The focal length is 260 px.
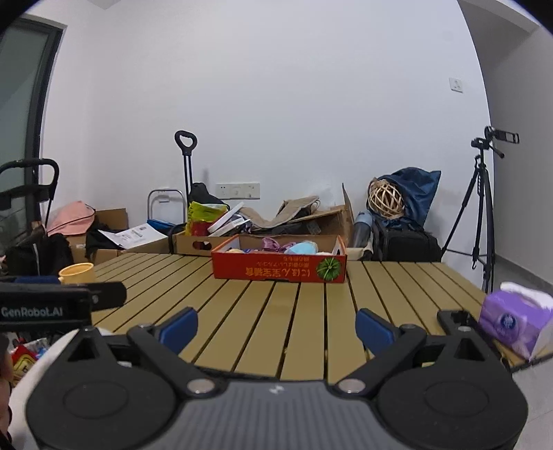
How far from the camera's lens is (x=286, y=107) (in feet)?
3.96

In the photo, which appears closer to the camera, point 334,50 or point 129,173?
point 334,50

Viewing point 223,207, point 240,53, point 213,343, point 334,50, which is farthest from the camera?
point 240,53

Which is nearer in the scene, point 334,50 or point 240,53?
point 334,50

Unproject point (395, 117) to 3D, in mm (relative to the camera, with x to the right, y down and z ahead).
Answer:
(609, -689, 1107)

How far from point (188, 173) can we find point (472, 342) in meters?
1.27

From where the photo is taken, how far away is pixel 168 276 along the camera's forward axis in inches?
25.03

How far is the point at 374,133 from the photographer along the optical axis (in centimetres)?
115.1

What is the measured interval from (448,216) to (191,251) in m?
1.27

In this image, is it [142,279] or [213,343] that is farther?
[142,279]

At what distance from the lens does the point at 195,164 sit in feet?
4.50

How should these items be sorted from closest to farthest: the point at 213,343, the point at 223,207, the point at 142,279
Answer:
the point at 213,343 < the point at 142,279 < the point at 223,207

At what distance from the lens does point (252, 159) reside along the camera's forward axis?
1308mm

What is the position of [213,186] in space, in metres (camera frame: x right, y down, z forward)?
(-0.361, -0.359, 1.382)

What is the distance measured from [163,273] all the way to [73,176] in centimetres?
172.0

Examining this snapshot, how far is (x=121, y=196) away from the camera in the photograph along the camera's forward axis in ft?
4.96

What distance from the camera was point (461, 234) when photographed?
1159 mm

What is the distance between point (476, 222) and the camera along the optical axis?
1.12 metres

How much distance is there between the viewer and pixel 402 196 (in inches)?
40.46

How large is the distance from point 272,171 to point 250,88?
1.642ft

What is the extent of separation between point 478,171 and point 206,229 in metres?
1.15

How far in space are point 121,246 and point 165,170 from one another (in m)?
0.65

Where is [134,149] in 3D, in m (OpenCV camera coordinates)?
(-0.947, -0.671, 1.417)
